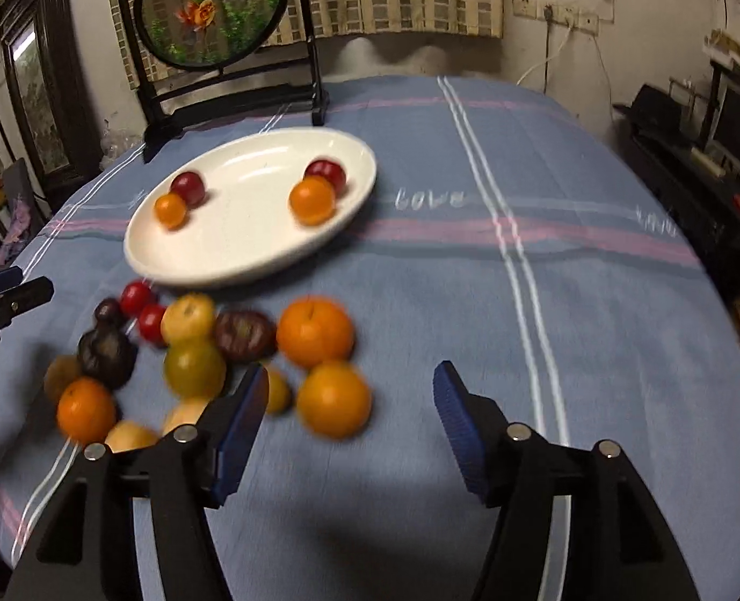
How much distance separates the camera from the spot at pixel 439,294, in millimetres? approx. 218 mm
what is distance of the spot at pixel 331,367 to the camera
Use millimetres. approx. 158 mm
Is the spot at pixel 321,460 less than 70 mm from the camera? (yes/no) no
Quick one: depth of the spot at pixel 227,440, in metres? approx. 0.072 m
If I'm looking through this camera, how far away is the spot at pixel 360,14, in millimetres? approx. 752 mm
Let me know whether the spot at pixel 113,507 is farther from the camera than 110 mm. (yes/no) no
